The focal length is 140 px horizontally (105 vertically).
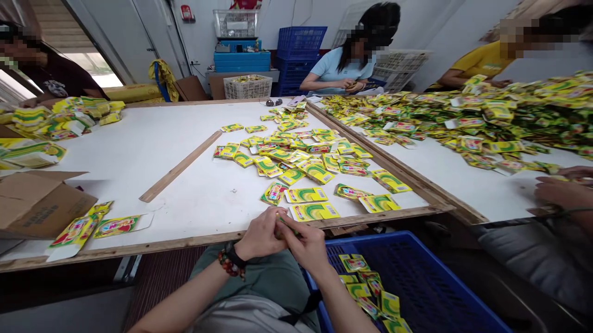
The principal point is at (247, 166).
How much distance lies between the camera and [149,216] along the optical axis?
402mm

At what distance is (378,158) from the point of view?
0.582 m

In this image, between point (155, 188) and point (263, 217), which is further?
point (155, 188)

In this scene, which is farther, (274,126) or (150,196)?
(274,126)

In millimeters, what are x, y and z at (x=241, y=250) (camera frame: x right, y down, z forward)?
(-11, 217, 280)

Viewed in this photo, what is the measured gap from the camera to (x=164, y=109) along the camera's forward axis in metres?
1.041

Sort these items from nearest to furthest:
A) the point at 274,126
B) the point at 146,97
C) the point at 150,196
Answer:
1. the point at 150,196
2. the point at 274,126
3. the point at 146,97

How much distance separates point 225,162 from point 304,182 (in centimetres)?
30.5

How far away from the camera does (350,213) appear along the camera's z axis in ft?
1.282

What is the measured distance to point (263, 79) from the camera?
6.179 ft

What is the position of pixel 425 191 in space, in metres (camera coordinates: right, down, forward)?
(0.562, 0.104, 0.455)

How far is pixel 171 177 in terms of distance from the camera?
498 mm

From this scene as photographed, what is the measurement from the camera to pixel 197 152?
607 mm

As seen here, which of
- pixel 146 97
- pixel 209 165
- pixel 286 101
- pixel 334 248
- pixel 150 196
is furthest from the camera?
pixel 146 97

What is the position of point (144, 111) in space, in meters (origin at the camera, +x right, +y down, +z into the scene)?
(-0.715, -0.513, 1.011)

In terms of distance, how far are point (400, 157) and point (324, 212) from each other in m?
0.817

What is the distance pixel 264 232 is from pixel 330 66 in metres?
1.451

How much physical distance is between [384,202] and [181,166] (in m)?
0.665

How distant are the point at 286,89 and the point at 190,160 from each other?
8.100 feet

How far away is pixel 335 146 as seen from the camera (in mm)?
581

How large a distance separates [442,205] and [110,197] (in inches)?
39.29

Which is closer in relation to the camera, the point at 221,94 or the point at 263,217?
the point at 263,217

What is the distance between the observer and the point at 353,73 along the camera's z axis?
105.1cm
